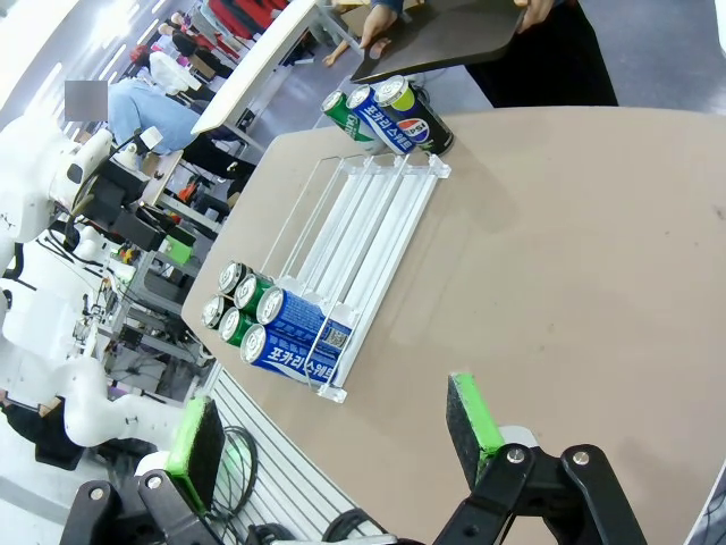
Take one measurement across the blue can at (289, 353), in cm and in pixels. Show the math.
Actual size ≈ 4.8 cm
Endpoints: (283, 374), (295, 339)
Size in pixels = √((295 − 283)² + (374 − 339)²) = 37 px
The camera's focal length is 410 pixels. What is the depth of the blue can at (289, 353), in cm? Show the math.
Distance = focal length × actual size / size in pixels = 410 × 4.8 / 37 = 53.2 cm
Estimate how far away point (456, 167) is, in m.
0.594
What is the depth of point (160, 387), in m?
3.129
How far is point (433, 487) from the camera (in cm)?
41.3
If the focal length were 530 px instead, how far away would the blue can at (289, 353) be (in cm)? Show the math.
Distance = focal length × actual size / size in pixels = 530 × 4.8 / 37 = 68.8 cm
